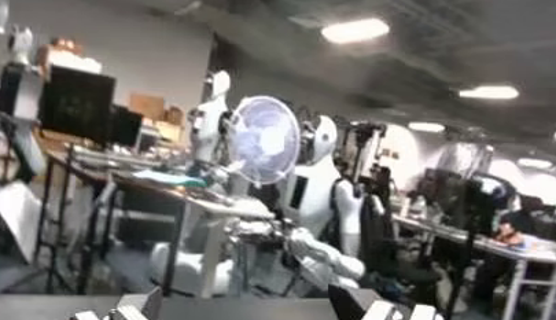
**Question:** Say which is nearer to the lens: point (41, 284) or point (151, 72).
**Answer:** Point (41, 284)

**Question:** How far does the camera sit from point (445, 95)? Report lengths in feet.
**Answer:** Around 23.0 feet

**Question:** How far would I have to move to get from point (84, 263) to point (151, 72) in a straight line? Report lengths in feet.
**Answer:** Around 18.4 feet

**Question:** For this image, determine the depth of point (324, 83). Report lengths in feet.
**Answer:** Around 23.1 feet

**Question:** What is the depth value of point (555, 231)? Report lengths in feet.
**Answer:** Around 12.5 feet

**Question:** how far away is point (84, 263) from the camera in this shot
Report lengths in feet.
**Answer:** Around 6.9 feet

